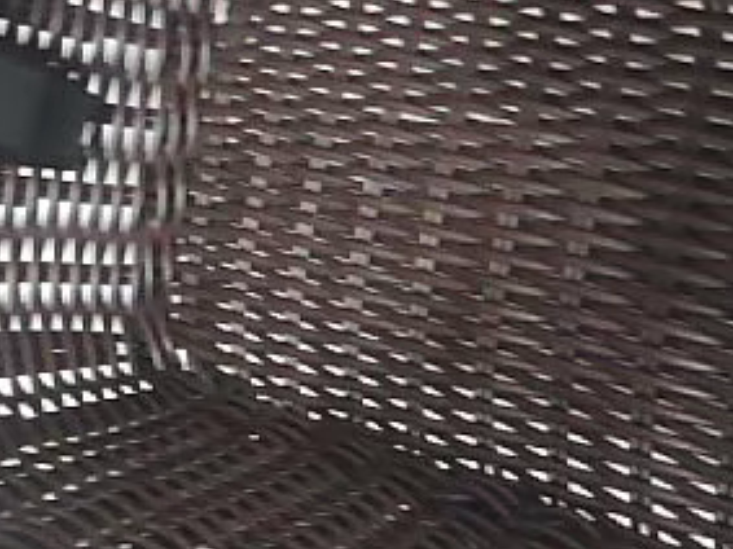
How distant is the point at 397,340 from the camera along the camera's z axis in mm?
356

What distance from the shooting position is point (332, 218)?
14.91 inches

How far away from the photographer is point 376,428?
354mm

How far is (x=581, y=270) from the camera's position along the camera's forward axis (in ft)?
1.083

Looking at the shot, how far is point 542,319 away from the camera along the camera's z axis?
333 millimetres

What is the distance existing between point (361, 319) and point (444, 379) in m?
0.033

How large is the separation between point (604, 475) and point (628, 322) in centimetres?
3.8

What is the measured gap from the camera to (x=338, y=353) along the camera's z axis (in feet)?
1.205

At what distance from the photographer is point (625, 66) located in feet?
1.103

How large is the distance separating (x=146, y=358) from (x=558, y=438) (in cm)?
13.7

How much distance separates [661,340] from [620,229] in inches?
1.23

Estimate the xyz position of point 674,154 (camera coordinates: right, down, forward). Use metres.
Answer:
(0.075, -0.030, 0.323)

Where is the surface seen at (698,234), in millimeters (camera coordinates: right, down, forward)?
(80, -10, 316)

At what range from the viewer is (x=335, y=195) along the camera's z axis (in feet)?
1.244

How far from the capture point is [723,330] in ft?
1.003

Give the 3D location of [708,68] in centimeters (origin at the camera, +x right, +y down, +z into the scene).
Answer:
(8.3, -5.0, 32.3)
